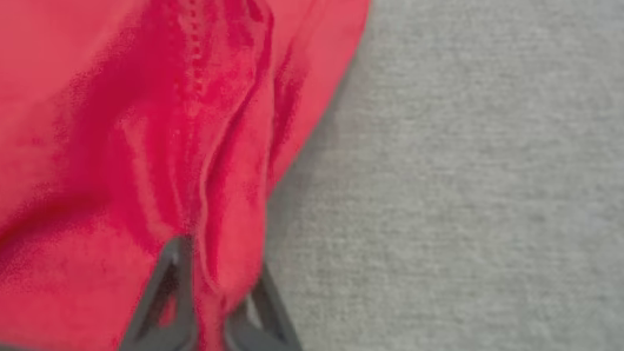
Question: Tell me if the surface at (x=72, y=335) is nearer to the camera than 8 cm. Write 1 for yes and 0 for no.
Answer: 0

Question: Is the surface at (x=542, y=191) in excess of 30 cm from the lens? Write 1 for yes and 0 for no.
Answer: 0

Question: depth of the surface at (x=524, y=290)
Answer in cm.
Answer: 12.7 cm

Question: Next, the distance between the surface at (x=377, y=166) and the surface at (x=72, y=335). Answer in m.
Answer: 0.080 m

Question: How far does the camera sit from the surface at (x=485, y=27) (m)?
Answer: 0.180 m

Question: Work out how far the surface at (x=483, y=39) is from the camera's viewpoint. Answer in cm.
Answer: 17.7 cm

